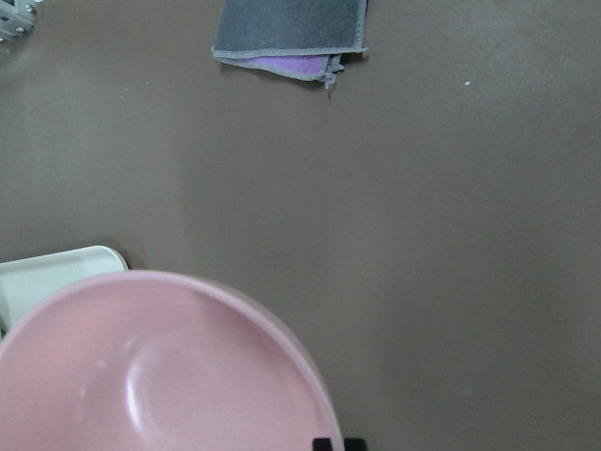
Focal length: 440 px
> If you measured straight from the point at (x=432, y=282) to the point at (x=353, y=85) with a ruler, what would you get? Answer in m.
0.163 m
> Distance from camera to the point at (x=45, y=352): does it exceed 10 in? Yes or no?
no
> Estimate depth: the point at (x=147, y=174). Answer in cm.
42.1 cm
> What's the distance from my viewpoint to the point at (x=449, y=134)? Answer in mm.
317 mm
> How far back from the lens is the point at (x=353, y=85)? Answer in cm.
34.6 cm
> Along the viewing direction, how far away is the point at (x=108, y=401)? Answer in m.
0.199 m
